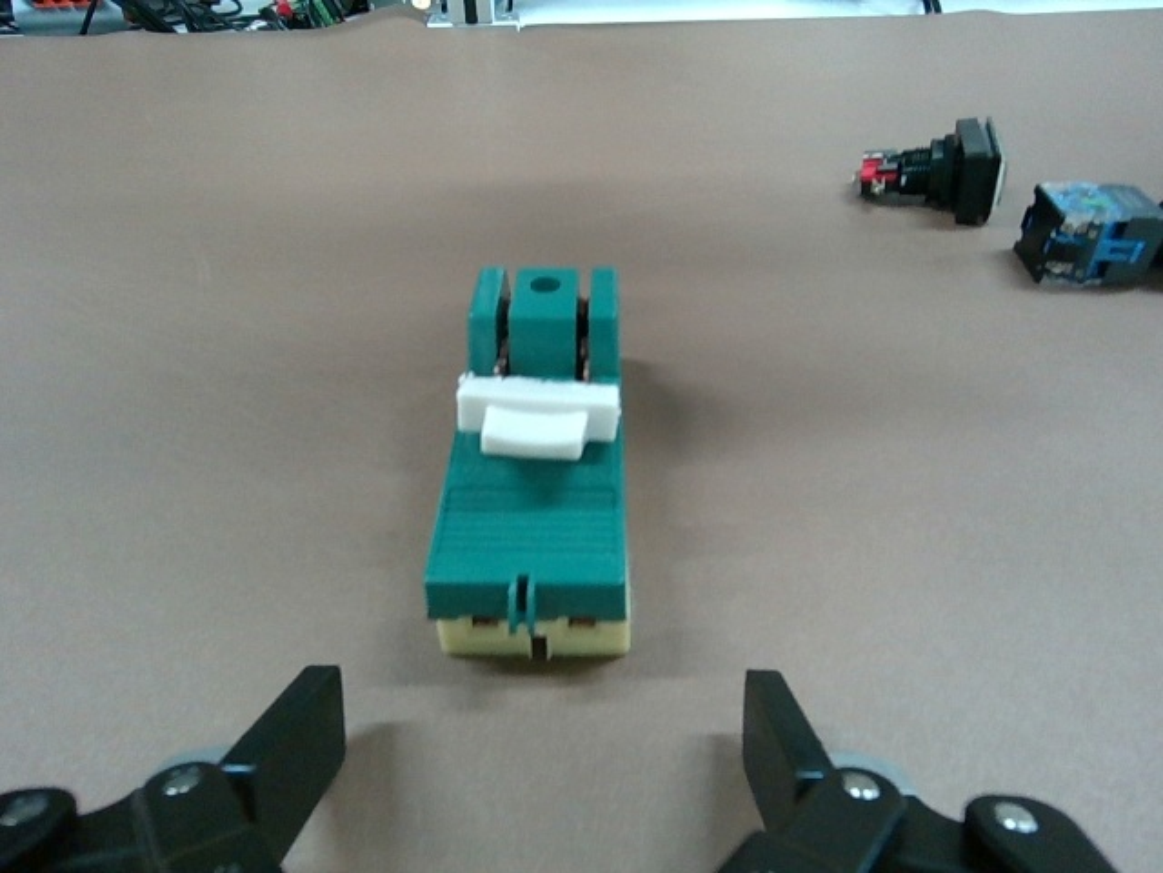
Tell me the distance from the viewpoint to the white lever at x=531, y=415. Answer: I'd say 166 millimetres.
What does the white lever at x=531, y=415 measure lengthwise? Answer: Around 38 millimetres, longest side.
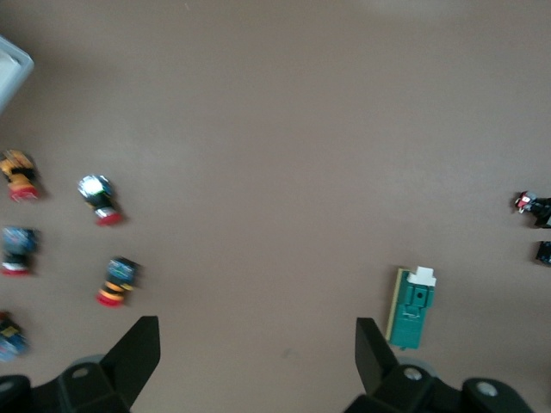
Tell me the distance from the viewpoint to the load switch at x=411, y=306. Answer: I'd say 509 millimetres.
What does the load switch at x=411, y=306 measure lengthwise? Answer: Around 134 millimetres, longest side.
